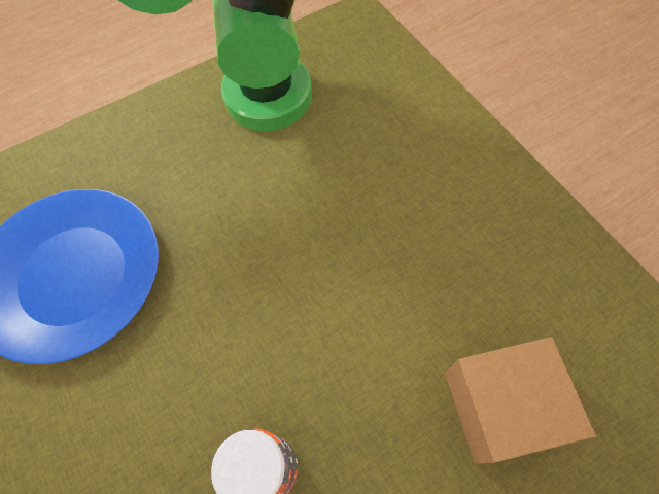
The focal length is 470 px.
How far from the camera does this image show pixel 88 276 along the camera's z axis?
0.643 meters

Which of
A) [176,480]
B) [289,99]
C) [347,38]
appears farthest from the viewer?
[347,38]

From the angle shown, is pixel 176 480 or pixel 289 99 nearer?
pixel 176 480

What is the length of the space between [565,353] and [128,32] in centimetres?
181.2

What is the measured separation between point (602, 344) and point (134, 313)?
0.588 metres

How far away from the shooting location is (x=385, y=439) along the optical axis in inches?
21.52

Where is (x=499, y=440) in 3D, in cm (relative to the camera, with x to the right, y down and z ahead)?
(17.0, 19.3, 47.0)

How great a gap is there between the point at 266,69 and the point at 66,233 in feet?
1.200

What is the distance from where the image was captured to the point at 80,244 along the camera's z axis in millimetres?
664

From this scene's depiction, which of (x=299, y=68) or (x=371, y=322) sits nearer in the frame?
(x=371, y=322)

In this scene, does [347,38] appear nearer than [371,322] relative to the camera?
No

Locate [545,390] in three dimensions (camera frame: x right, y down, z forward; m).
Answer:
(0.224, 0.149, 0.489)

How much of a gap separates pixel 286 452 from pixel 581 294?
0.424 metres

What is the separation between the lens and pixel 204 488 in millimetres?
531

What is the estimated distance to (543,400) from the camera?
1.591ft

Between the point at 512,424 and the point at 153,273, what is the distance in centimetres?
46.3

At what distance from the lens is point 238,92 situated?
736mm

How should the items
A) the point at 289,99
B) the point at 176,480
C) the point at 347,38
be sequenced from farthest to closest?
the point at 347,38, the point at 289,99, the point at 176,480

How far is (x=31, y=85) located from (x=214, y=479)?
1.720 m

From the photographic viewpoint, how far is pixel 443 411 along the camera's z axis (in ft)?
1.831

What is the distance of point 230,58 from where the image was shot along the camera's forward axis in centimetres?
61.9

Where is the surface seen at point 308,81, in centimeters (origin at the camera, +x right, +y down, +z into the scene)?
(-3.3, -26.0, 74.1)

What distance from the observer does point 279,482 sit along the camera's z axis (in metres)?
0.423
